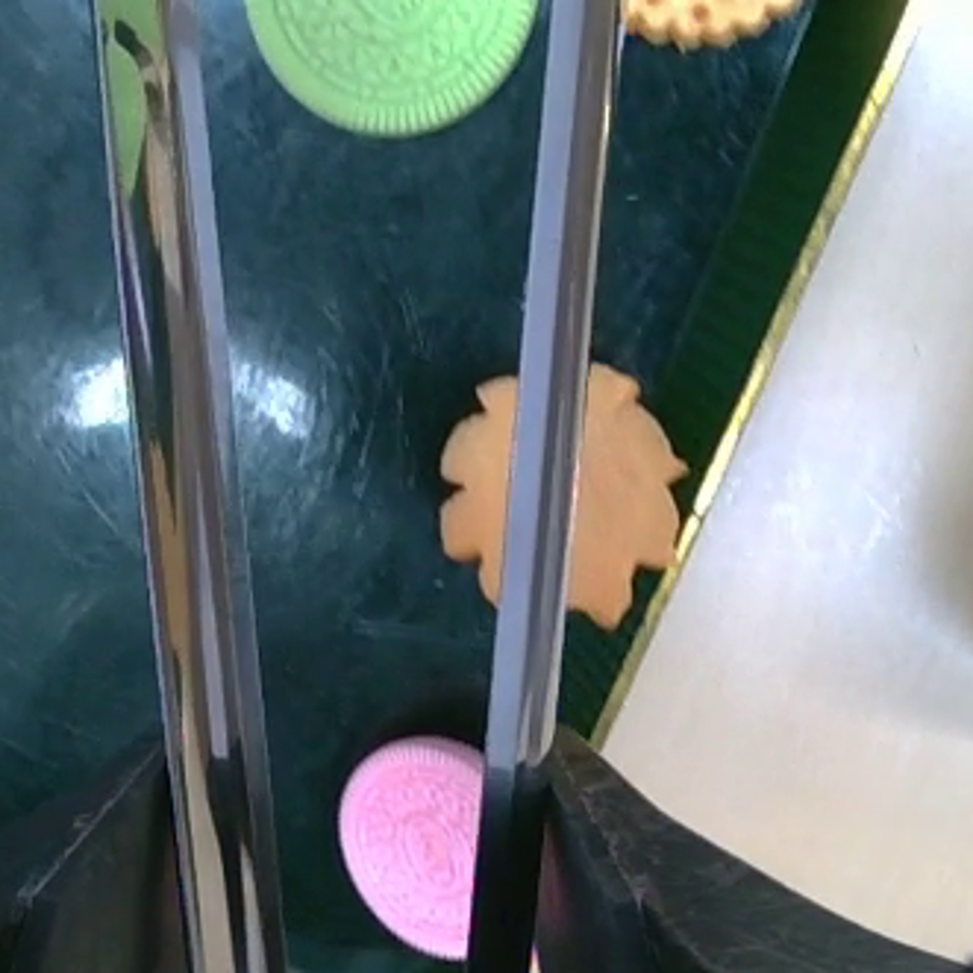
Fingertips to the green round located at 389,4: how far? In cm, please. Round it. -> 11 centimetres in a straight line.
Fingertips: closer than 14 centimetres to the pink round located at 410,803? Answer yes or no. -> yes
